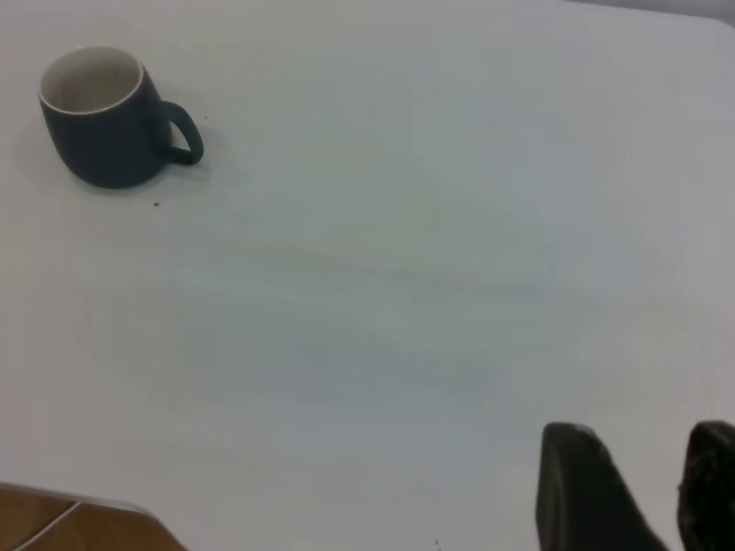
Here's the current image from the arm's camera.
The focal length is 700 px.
Which is nearer in depth, the spot at (185, 68) or the grey cup located at (105, 127)?
Answer:
The grey cup located at (105, 127).
Which is nearer in depth, the spot at (326, 140) or the spot at (37, 486)?
Answer:
The spot at (37, 486).
What's the distance to the spot at (165, 229) from the camera position?
Answer:
561 millimeters.
What's the straight distance from the spot at (358, 253) over to the spot at (165, 229)?
Answer:
156 millimeters.
